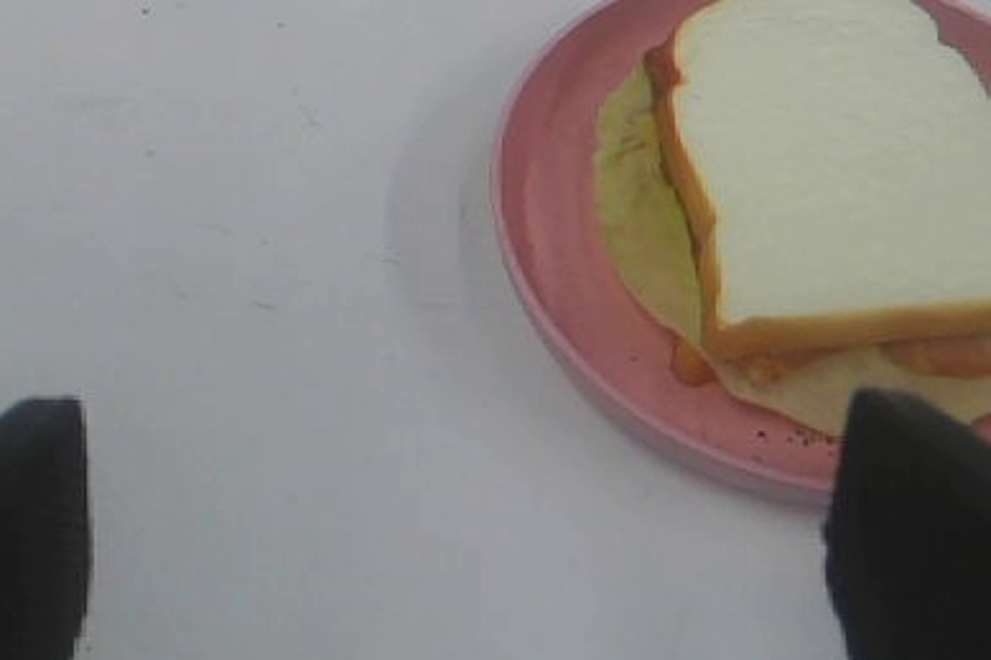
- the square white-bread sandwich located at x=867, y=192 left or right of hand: Right
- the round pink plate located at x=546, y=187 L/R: Right
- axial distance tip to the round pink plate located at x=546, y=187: 30.0 cm
